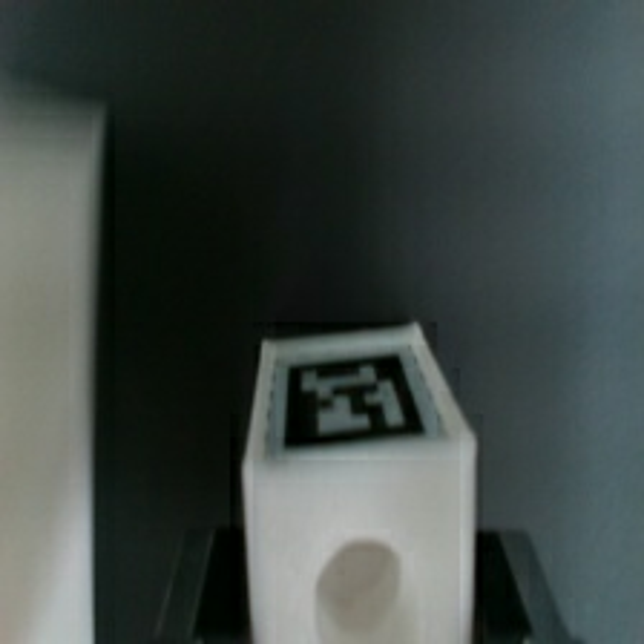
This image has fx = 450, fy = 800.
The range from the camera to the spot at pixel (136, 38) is 91 mm.
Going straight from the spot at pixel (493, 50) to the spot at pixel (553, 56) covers 12 mm.
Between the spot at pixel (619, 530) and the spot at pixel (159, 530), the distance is 108 mm.
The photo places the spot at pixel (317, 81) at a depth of 93 mm.
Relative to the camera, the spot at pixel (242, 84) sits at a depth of 93 mm.
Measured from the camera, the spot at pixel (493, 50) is 92 mm away.
